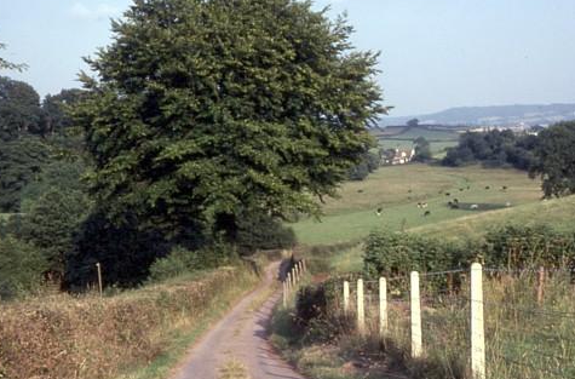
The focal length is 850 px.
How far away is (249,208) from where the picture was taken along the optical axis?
119 feet

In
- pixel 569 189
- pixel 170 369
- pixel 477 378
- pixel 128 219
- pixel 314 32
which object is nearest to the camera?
pixel 477 378

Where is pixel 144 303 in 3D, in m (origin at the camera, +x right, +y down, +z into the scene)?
(-3.29, 2.62, 19.44)

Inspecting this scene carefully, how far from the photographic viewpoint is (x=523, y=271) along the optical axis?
12.3 m

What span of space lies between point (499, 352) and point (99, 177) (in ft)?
95.2

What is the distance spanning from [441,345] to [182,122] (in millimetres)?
25483

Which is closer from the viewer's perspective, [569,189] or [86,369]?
[86,369]

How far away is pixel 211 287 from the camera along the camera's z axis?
106ft

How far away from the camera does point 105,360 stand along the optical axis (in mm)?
14193

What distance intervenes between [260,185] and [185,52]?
20.8 ft

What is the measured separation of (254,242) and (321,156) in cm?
2999

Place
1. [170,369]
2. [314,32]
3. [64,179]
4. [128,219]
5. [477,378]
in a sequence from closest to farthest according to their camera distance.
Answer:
1. [477,378]
2. [170,369]
3. [314,32]
4. [128,219]
5. [64,179]

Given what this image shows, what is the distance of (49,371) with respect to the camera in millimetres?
10855

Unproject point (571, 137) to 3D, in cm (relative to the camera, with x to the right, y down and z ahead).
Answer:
(2623, -480, 7908)

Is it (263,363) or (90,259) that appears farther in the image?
(90,259)

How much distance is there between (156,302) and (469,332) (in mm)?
12704

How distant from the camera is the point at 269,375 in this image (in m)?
14.7

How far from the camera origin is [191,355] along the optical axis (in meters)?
19.7

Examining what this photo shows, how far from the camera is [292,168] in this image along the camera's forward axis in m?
36.7

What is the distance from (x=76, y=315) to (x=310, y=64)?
25.8m

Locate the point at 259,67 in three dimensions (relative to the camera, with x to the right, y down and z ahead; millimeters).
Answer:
(-1157, -5076, 35332)

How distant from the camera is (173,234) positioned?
138 feet

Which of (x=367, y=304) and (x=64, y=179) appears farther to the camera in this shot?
(x=64, y=179)
